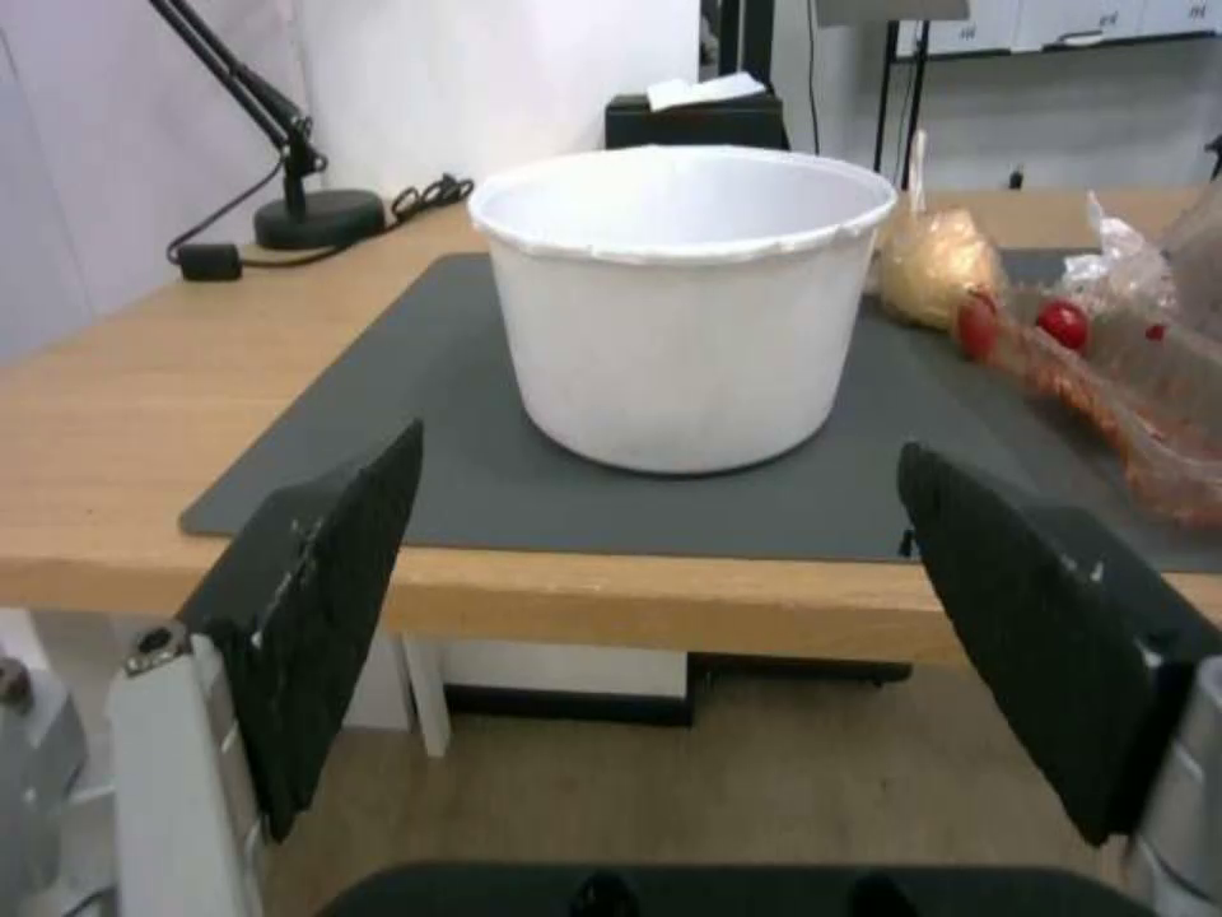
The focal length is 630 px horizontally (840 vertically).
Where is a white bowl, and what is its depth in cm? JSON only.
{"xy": [681, 282], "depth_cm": 26.8}
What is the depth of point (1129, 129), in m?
2.792
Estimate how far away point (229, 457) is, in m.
0.365
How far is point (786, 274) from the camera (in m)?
0.279
